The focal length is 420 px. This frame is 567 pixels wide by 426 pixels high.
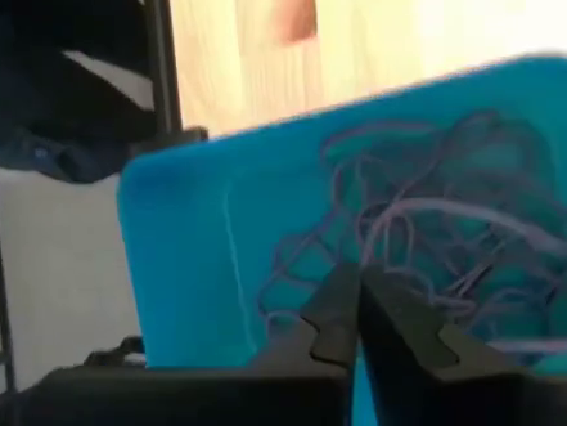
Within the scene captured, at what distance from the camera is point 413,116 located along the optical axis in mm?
164

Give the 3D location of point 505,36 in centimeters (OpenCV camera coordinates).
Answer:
(9.5, -7.5, 16.7)

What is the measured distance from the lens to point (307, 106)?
21.3cm

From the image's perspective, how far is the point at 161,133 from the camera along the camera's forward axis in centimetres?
25.6

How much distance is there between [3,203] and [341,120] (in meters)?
1.897

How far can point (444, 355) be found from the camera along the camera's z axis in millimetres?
60

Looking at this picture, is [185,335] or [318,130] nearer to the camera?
[318,130]

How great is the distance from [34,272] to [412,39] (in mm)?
1799

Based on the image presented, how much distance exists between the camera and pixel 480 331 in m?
0.182

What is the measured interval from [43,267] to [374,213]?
1716mm

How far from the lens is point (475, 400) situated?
0.044 meters

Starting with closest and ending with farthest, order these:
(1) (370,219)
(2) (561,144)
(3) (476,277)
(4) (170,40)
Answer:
(2) (561,144), (3) (476,277), (1) (370,219), (4) (170,40)

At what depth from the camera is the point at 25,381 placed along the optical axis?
1.747 metres

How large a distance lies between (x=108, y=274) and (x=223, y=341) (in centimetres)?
136.6

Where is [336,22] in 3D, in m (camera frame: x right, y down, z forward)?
(0.026, -0.094, 0.202)

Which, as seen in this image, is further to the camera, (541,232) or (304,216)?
(304,216)

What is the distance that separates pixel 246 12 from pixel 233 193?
98 millimetres

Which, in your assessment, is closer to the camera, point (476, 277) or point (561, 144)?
point (561, 144)

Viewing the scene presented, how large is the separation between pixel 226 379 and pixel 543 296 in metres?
0.177

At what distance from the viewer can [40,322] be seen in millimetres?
1665

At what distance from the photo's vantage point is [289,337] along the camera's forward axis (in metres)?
0.067

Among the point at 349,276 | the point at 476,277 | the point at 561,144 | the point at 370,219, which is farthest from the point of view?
the point at 370,219

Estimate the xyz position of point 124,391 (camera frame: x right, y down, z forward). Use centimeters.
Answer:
(-1.3, 1.5, 3.6)
